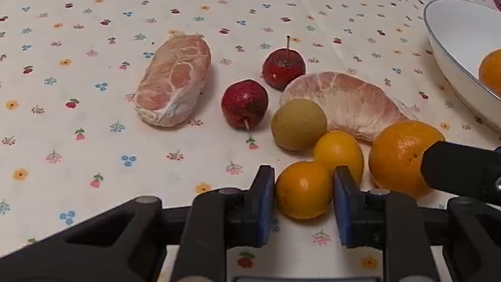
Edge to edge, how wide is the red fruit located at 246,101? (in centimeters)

2.5 cm

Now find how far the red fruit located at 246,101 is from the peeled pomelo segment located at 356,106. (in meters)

0.062 m

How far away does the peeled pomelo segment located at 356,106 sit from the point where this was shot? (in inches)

8.3 in

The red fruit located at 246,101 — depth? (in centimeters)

18.9 cm

